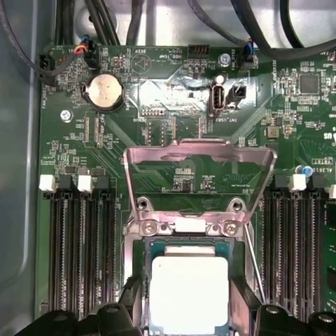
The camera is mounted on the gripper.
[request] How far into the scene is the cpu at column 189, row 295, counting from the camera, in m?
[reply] The cpu at column 189, row 295 sits about 0.146 meters away.
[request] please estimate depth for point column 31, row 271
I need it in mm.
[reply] 160 millimeters, roughly.
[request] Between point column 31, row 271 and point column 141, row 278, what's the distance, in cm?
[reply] Roughly 6.5 centimeters.
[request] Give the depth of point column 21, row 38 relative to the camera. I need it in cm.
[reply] Its depth is about 15.2 centimeters.
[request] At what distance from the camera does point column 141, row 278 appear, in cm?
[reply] Somewhere near 15.6 centimeters.
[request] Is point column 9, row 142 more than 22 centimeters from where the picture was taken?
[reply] no
